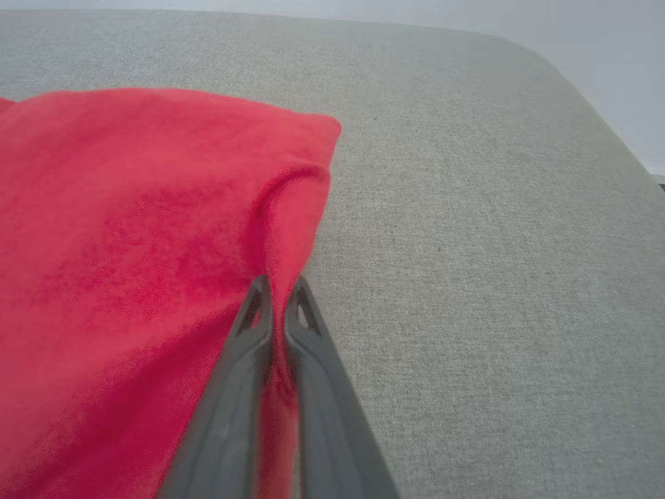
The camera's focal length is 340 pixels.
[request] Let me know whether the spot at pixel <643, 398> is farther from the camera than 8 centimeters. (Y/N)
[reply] Y.
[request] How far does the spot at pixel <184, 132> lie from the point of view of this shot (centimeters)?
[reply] 14.4 centimeters.
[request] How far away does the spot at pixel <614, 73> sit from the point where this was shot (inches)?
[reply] 20.8 inches.
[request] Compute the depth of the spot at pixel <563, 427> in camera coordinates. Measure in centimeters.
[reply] 13.4 centimeters.
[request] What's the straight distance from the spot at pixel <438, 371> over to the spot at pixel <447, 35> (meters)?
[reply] 0.320 meters.
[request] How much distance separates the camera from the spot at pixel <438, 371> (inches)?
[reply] 5.4 inches.
